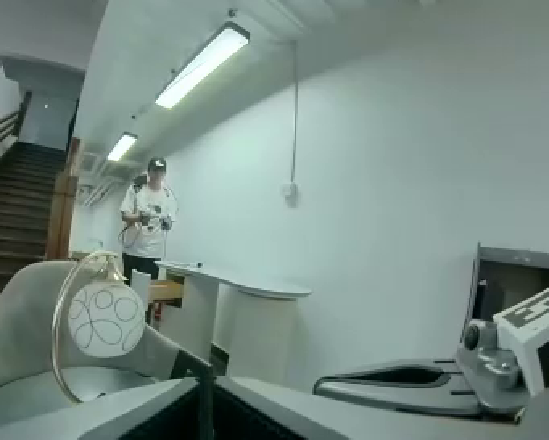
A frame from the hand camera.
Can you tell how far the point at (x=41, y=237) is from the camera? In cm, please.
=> The point at (x=41, y=237) sits about 187.3 centimeters away.
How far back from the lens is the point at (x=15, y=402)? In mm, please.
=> Roughly 211 millimeters from the viewpoint.
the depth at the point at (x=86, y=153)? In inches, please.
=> Looks like 138.4 inches.
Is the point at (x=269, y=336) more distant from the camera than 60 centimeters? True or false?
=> true
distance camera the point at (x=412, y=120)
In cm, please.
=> About 119.5 centimeters.
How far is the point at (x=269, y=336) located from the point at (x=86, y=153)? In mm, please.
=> Straight line: 4498 millimeters.
